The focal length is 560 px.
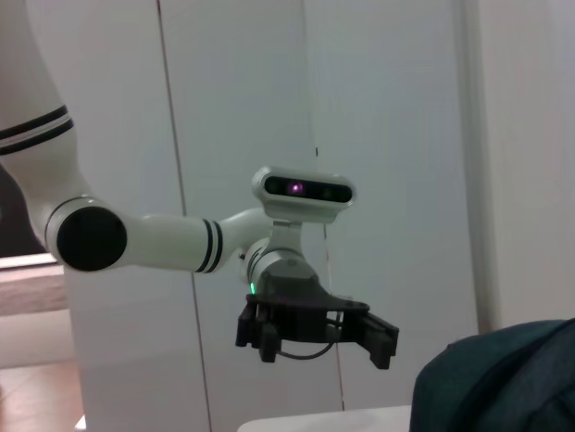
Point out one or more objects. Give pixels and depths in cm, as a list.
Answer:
- bag [501,384]: 35.6 cm

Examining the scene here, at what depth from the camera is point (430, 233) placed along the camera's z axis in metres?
1.334

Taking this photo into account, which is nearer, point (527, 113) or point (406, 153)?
point (527, 113)

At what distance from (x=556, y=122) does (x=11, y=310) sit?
10.455ft

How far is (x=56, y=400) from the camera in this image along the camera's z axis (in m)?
2.501

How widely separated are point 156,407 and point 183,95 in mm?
767

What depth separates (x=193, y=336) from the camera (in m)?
1.380

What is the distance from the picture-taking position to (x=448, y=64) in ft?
4.251

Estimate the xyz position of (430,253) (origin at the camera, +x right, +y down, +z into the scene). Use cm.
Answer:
(34.1, 9.0, 133.7)

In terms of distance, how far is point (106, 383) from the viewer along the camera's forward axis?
4.573ft

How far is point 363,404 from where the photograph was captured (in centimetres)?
137.5

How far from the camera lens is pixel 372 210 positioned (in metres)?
1.346

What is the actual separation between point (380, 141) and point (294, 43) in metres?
0.305

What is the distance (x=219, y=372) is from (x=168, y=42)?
31.39 inches

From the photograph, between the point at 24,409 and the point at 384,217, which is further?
the point at 24,409

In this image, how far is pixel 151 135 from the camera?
1317 millimetres

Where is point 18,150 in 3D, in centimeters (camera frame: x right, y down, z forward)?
(-26.0, -6.3, 55.0)

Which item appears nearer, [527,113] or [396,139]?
[527,113]
